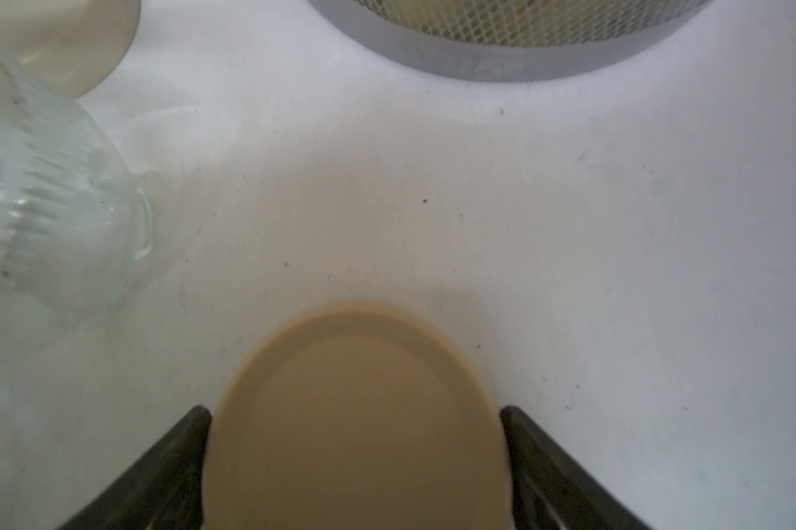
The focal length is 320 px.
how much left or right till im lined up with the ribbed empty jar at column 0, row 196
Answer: 0.07 m to the left.
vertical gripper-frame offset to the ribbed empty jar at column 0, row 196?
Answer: 0.07 m up.
